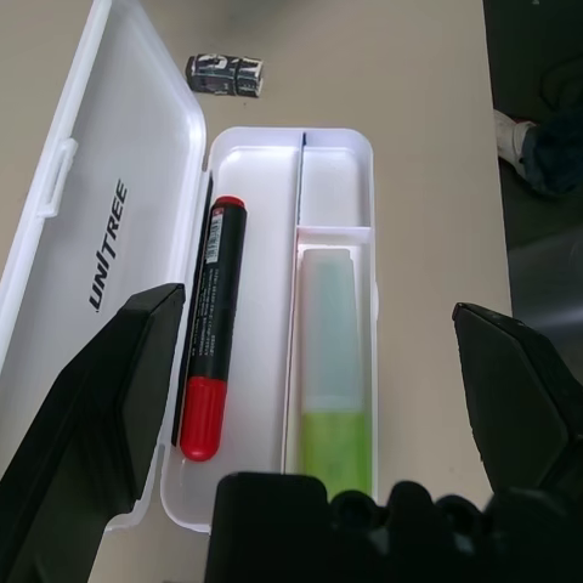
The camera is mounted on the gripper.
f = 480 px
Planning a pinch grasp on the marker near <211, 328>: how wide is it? approximately 19 mm
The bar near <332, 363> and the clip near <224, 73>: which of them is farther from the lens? the clip
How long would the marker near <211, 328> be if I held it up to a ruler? approximately 126 mm
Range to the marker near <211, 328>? approximately 217 mm
